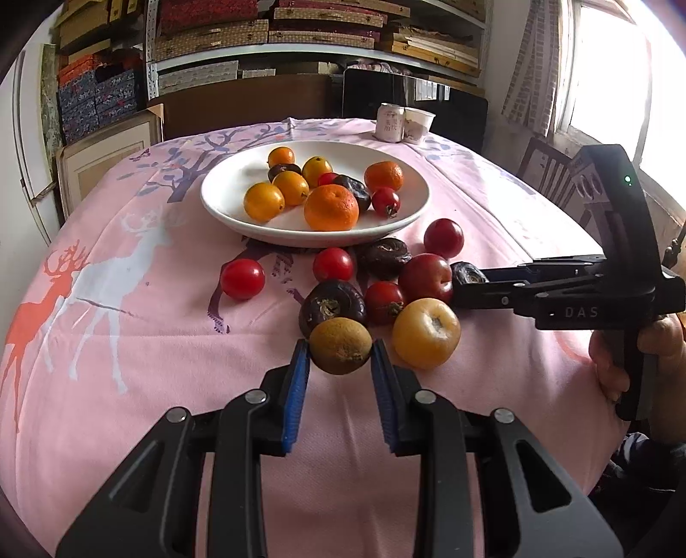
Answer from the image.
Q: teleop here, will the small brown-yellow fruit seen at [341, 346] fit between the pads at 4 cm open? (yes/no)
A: Yes.
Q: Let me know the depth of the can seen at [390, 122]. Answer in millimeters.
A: The can seen at [390, 122] sits about 506 mm away.
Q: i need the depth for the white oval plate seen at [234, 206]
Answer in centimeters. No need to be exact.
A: That's 26 cm.
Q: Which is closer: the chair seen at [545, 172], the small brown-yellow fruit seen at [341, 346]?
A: Looks like the small brown-yellow fruit.
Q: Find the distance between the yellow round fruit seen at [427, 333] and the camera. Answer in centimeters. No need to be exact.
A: The camera is 14 cm from the yellow round fruit seen at [427, 333].
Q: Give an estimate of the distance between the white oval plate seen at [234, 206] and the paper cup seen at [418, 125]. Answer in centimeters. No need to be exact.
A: ~48 cm
